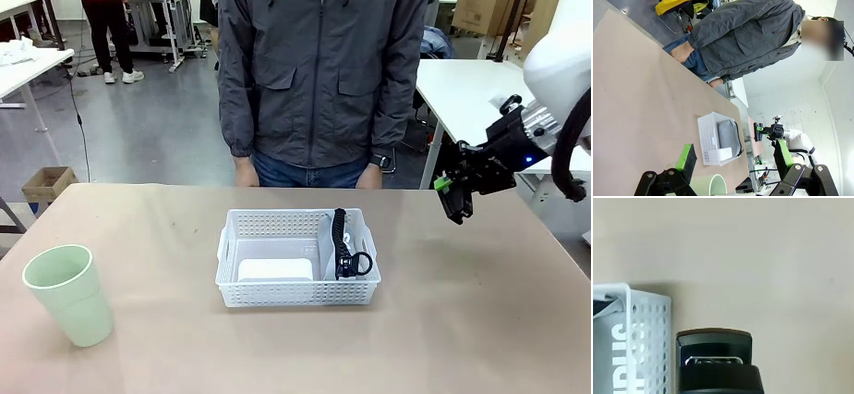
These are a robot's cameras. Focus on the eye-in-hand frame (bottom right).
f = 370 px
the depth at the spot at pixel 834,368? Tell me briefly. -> Looks like 25.2cm.
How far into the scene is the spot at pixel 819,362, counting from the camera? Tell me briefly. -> Looks like 25.7cm.
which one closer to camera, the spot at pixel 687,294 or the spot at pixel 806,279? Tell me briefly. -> The spot at pixel 806,279 sits closer.
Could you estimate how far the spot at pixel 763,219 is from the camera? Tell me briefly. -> 27.7cm or so.
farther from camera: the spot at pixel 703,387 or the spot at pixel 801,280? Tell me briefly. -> It would be the spot at pixel 801,280.
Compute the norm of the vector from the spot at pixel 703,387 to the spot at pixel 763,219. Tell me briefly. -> About 19.3cm apart.
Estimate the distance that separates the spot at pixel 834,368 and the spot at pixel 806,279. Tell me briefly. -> approx 6.6cm
